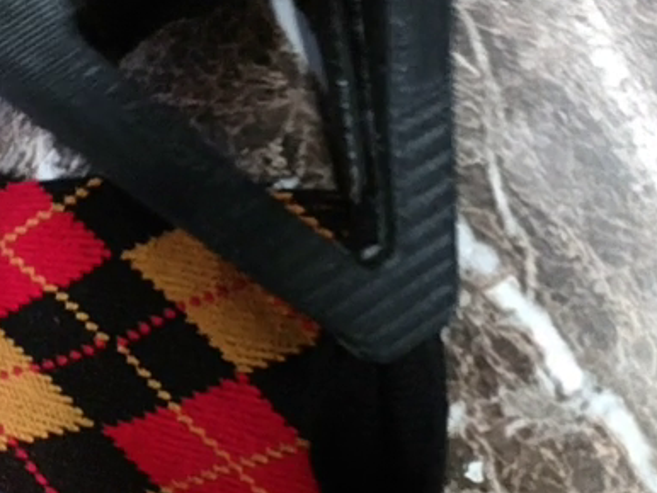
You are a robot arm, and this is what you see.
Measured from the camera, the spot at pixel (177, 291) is 111mm away.
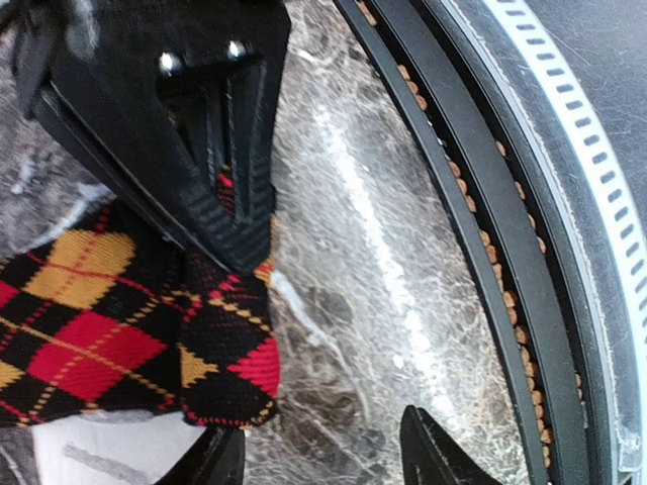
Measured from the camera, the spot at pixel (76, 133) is 73mm away.
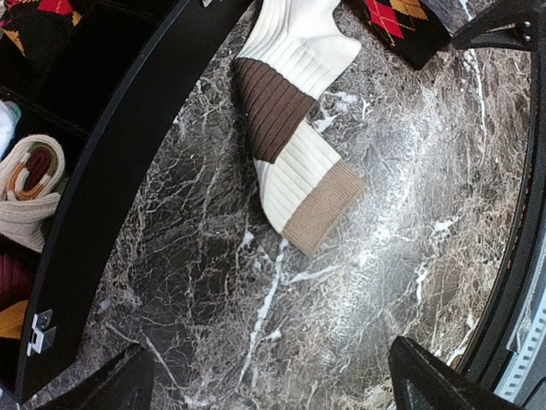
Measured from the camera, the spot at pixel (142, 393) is 80mm away.
